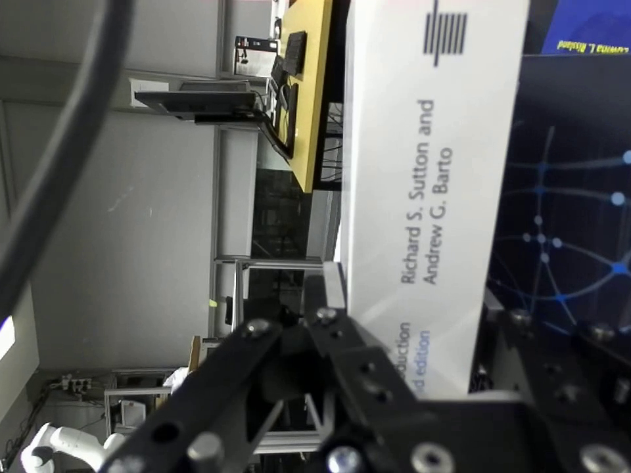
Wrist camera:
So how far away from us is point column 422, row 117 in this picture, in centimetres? approximately 11.1 cm
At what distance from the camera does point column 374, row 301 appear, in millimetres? approximately 130 mm
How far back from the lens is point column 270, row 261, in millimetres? approximately 2945 mm
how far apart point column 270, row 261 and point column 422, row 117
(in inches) approximately 112.5 in
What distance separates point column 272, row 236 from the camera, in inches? approximately 178.9 in
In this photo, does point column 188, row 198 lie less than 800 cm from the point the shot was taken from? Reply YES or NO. YES
